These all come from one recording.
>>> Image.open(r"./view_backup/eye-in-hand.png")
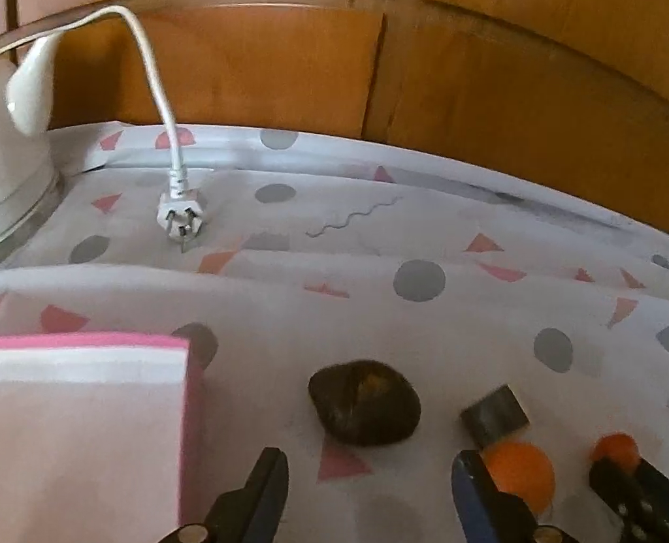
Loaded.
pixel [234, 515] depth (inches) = 3.1
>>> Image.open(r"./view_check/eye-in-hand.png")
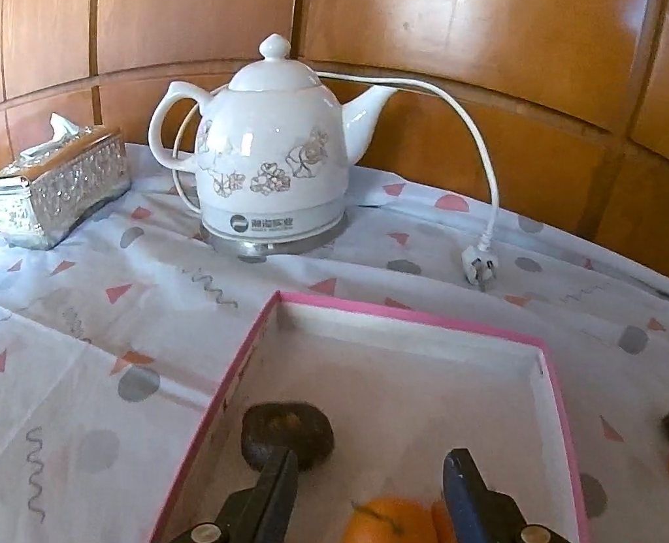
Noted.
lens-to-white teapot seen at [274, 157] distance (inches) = 12.5
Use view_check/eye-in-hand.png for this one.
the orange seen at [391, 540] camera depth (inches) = 5.0
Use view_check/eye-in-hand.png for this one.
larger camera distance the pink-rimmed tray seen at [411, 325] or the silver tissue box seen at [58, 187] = silver tissue box
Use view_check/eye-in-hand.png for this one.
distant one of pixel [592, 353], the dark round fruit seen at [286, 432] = pixel [592, 353]
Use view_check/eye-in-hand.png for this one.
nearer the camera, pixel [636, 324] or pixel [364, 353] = pixel [364, 353]
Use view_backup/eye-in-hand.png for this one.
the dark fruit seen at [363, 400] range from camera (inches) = 6.3
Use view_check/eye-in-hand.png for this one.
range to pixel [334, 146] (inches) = 13.4
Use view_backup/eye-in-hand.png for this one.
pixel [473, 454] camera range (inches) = 4.0
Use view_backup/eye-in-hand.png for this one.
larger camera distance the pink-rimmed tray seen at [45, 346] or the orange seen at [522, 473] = pink-rimmed tray
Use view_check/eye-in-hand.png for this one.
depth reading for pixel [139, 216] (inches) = 16.8
